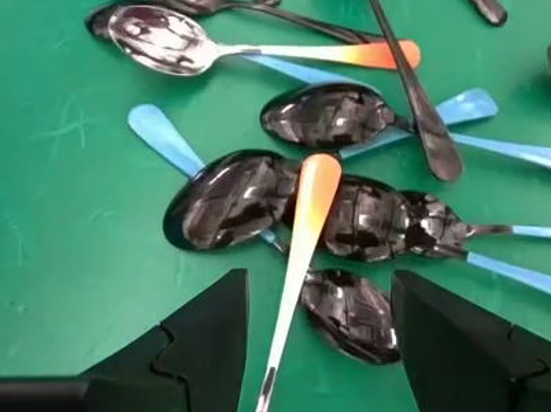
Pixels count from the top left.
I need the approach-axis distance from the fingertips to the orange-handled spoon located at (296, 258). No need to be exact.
Still 8 centimetres.
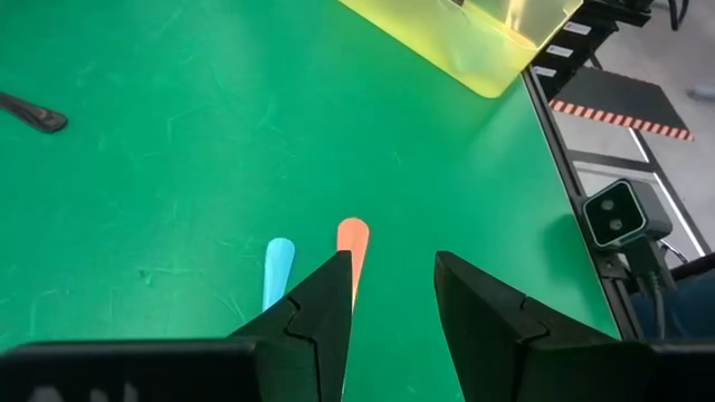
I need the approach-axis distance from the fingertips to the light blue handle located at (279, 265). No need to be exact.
Still 10 centimetres.
